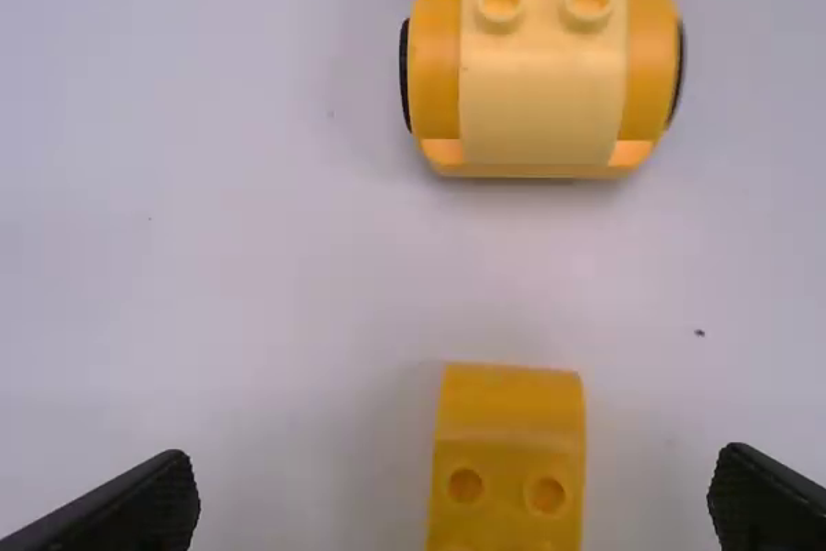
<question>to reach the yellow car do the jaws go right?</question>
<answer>yes</answer>
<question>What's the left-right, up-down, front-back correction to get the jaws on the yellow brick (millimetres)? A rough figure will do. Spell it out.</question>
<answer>right by eleven millimetres, then down by eleven millimetres, then forward by seven millimetres</answer>
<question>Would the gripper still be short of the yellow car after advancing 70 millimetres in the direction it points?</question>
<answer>no</answer>
